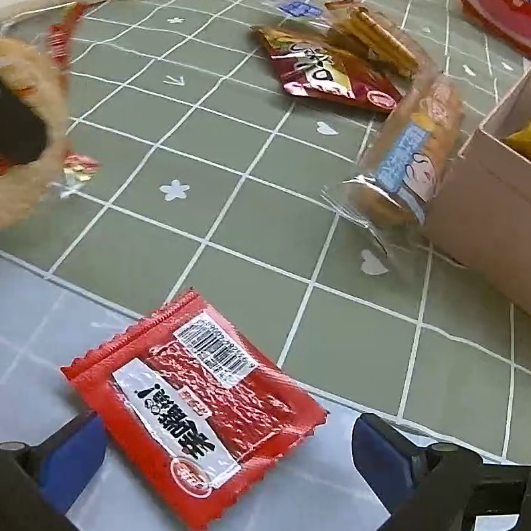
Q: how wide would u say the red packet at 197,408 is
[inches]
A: 3 in
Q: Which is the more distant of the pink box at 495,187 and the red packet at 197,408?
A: the pink box
